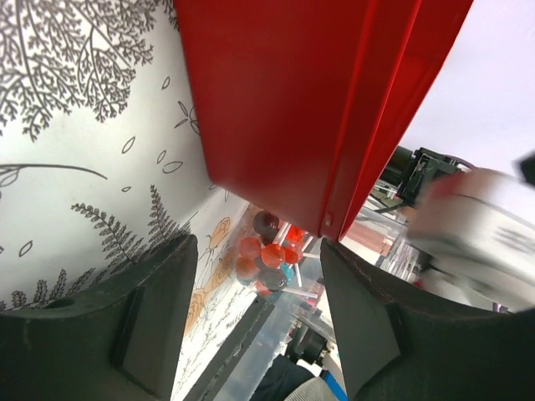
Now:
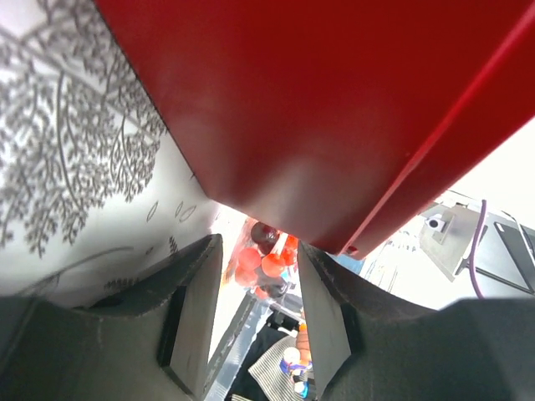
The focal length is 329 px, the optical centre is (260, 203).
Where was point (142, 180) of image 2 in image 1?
[115, 105]
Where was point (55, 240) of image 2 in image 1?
[14, 126]
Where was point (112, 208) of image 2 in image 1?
[80, 120]
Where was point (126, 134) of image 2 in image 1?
[95, 47]
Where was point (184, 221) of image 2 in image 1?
[168, 173]
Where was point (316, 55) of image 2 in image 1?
out of view
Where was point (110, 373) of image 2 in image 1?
on the gripper
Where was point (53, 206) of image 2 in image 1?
[11, 89]
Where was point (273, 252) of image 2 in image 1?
[275, 243]
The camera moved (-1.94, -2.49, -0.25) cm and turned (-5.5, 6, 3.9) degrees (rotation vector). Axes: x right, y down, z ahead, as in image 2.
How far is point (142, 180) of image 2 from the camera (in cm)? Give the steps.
In image 1: (115, 105)
Lens distortion: small
Corrected for the turn = (115, 105) rotated by (5.5, -6, -3.9) degrees = (58, 75)
Parallax in y = 75 − 180 = -105 px
Pixels from centre = 75 − 203 = -128 px
Depth = (focal length × move down − pixels from centre × move ahead) / parallax = (329 × (-2.49) − (-128) × (-0.25)) / (-105) = (-819.21 − 32) / (-105) = -851.21 / (-105) = 8.1 cm
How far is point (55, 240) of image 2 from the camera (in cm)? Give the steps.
In image 1: (14, 126)
Lens distortion: small
Corrected for the turn = (14, 126) rotated by (5.5, -6, -3.9) degrees = (-59, 103)
Parallax in y = 103 − 240 = -137 px
Pixels from centre = 103 − 203 = -100 px
Depth = (focal length × move down − pixels from centre × move ahead) / parallax = (329 × (-2.49) − (-100) × (-0.25)) / (-137) = (-819.21 − 25) / (-137) = -844.21 / (-137) = 6.2 cm
